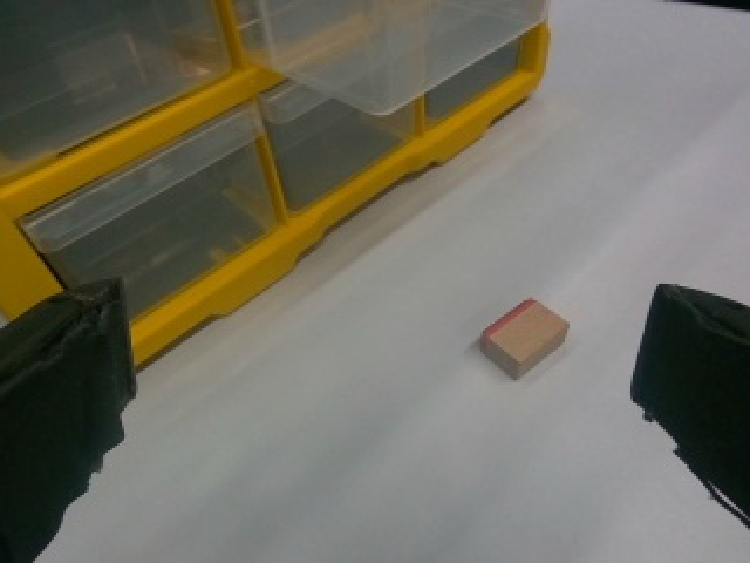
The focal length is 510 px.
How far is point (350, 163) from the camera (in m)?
0.320
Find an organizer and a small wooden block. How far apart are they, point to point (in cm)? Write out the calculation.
Organizer: at (113, 151), depth ~ 21.2 cm
Small wooden block: at (526, 334), depth ~ 24.4 cm
Offset in the image plane ~ 20.1 cm
Depth offset = 24.4 - 21.2 = 3.2 cm
Straight-line distance = sqrt(offset in the image plane**2 + depth offset**2) = sqrt(20.1**2 + 3.2**2) = 20.4 cm
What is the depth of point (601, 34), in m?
0.475
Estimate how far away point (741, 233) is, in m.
0.287
